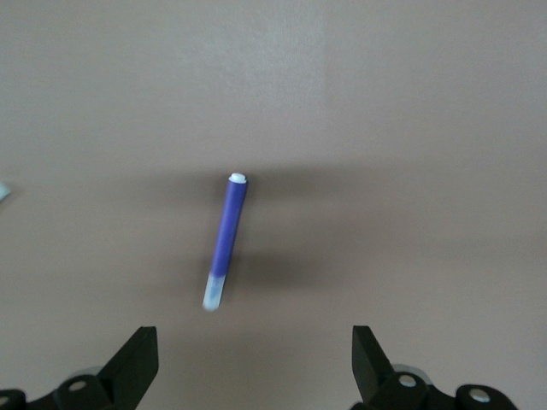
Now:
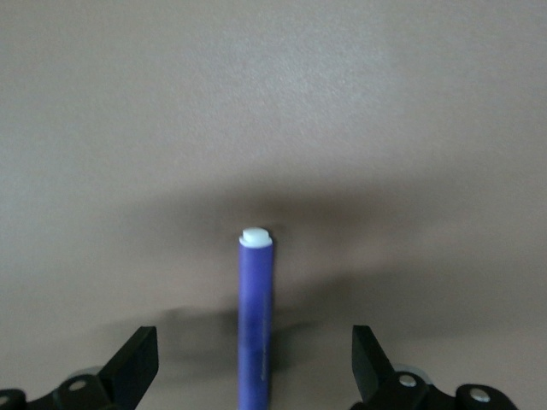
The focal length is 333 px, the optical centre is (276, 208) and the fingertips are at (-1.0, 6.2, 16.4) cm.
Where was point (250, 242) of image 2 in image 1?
[236, 179]
